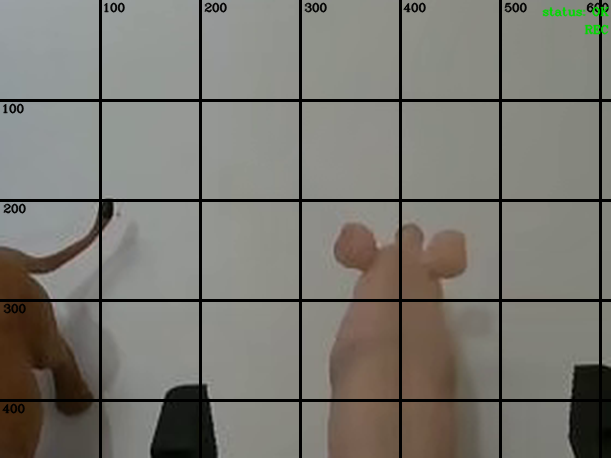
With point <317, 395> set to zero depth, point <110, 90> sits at 2.3 inches.
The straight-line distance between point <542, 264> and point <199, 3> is 6.0 inches.
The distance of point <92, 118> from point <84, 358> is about 3.3 inches.
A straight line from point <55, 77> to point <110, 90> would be 0.8 inches long.
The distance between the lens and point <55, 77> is 11.5 inches.
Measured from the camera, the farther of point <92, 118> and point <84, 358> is point <92, 118>.
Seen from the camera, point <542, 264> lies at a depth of 9.5 inches.
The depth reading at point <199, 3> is 11.9 inches.
